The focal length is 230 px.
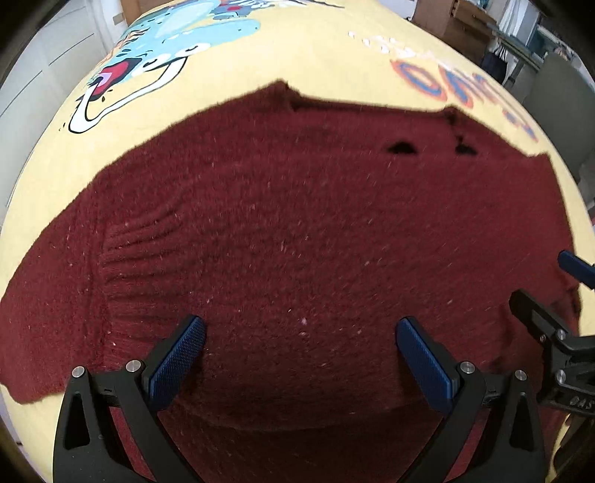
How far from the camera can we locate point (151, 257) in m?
0.12

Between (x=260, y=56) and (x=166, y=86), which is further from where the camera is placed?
(x=260, y=56)

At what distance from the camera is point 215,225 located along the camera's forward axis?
0.13 meters

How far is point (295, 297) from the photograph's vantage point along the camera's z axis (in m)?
0.12

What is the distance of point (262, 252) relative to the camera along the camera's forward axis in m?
0.13

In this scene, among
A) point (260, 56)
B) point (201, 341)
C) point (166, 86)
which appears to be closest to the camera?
point (201, 341)

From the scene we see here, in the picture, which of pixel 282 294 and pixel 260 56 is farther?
pixel 260 56

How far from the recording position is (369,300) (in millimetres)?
124

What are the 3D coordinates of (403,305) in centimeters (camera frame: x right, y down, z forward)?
(6.2, 3.3, 12.4)

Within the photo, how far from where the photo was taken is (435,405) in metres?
0.06

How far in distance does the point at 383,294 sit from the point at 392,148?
0.12m

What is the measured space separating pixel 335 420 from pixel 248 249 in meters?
0.12

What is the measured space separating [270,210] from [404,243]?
0.277ft

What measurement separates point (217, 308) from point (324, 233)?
0.07 meters

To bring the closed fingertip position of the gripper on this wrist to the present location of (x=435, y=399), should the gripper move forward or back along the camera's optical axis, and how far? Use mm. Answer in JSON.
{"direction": "back", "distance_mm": 66}

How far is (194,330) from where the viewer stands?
4.09 inches

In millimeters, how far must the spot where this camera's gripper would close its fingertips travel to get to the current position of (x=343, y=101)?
221

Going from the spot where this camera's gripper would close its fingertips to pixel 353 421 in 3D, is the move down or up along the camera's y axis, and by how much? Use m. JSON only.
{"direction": "down", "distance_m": 0.070}

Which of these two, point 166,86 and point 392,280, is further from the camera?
point 166,86

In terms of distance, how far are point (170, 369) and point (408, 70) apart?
1.527ft

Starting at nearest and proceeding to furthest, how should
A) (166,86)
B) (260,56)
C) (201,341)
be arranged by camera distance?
(201,341) < (166,86) < (260,56)

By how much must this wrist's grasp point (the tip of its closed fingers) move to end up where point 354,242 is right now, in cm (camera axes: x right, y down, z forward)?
(3.3, -3.9, 0.1)

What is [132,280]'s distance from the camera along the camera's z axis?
0.12 m

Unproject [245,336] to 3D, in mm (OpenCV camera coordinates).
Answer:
(-29, 47, 117)

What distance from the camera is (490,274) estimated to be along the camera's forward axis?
0.431 feet

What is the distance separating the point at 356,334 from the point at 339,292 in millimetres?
26

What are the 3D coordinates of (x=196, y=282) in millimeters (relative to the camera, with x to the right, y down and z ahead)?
(-60, 19, 123)
